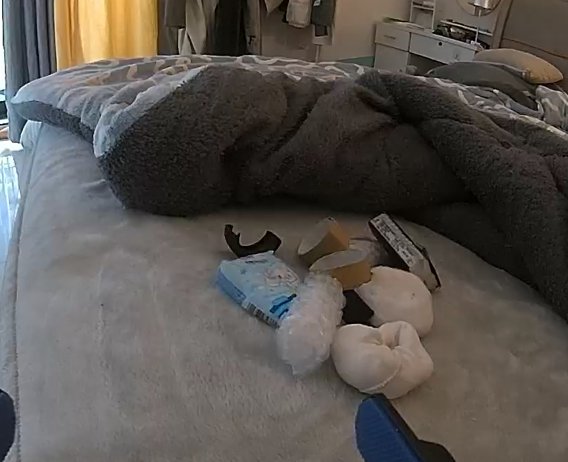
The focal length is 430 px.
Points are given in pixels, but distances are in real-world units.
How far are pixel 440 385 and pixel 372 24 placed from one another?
2.545 meters

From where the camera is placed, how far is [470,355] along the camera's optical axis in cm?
29.6

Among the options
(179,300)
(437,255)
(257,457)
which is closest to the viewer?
(257,457)

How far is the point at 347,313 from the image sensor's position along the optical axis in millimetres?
305

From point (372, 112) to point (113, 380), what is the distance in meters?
0.405

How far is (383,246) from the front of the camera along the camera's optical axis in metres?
0.385

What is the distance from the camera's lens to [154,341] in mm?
249

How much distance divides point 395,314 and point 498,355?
0.330ft

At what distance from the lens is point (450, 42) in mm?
1960

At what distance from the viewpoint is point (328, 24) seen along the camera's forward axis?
196.6cm

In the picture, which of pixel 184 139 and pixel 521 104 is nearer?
pixel 184 139

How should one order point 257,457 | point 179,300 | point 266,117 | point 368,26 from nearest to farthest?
point 257,457
point 179,300
point 266,117
point 368,26

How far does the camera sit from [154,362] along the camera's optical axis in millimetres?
233

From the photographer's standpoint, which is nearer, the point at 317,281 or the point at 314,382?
the point at 314,382

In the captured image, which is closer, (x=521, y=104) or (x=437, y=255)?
(x=437, y=255)

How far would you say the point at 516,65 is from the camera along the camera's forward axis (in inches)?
57.96

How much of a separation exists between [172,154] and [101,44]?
163.8 centimetres

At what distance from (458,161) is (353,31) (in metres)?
2.213

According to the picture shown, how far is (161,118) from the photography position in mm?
354

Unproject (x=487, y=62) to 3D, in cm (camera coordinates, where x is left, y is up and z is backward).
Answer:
(-89.8, 71.4, -157.6)

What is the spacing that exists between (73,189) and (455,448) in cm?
44.0

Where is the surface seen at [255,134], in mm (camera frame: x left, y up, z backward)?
(25, 93, -403)

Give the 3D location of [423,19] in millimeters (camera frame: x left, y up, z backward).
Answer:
(-923, 1294, -2323)
